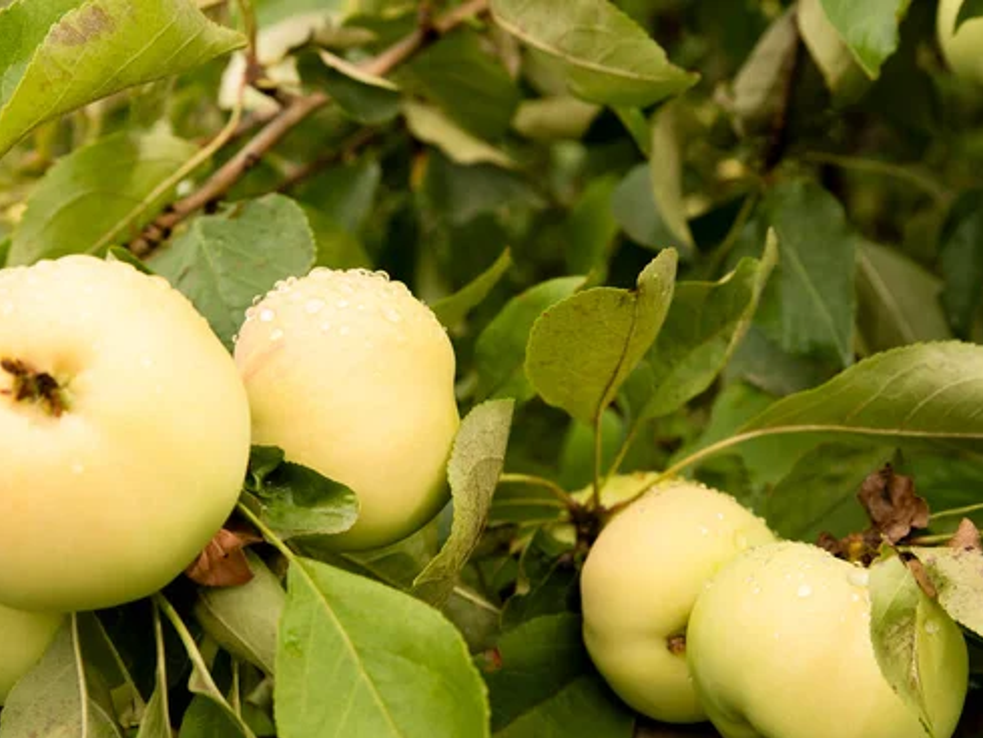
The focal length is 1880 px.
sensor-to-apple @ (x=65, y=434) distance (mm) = 352
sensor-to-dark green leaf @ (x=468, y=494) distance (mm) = 394
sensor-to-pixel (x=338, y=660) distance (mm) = 373
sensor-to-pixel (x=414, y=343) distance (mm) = 411
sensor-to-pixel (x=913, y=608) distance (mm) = 382
